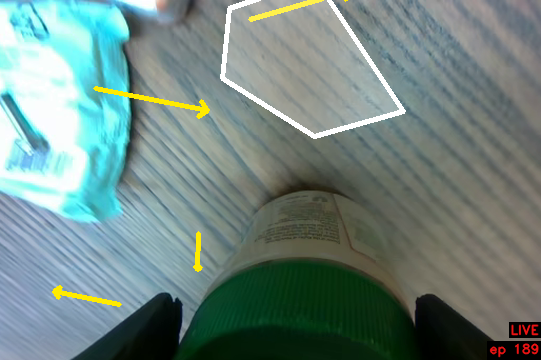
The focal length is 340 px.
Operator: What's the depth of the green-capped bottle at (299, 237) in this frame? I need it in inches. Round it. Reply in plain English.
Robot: The camera's distance to the green-capped bottle at (299, 237) comes out to 4 inches.
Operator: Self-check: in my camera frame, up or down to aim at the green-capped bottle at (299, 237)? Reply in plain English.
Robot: Pointing the TCP at the green-capped bottle at (299, 237) means moving it in the image up.
